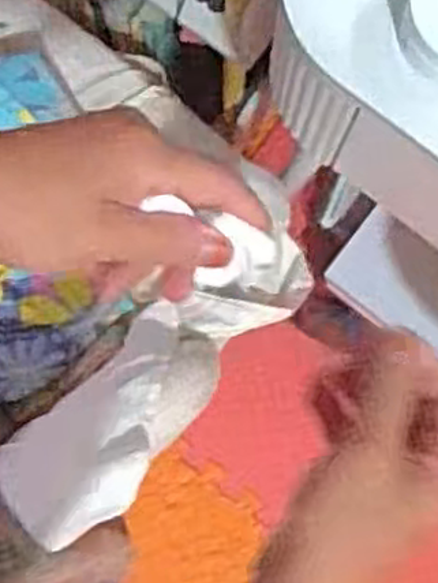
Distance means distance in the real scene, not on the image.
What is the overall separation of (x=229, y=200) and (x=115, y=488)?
344mm

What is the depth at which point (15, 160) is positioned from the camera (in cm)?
35.3

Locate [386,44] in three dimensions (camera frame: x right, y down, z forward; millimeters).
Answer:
(105, -153, 570)

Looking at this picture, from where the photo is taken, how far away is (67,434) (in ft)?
2.311

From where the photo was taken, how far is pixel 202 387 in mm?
766

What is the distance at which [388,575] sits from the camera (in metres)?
1.269

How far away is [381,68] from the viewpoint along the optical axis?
0.569 meters

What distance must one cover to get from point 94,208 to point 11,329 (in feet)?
1.534

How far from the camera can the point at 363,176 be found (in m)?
1.182

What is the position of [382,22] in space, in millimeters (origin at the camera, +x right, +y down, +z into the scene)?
(103, -168, 571)

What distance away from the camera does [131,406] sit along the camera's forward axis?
719 mm

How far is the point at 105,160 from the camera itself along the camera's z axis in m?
0.350

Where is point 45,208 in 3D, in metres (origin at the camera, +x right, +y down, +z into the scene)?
(-0.065, -0.031, 0.353)

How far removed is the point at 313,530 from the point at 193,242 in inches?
4.75

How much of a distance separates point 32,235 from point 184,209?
6.2cm

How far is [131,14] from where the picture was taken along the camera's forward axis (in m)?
1.010
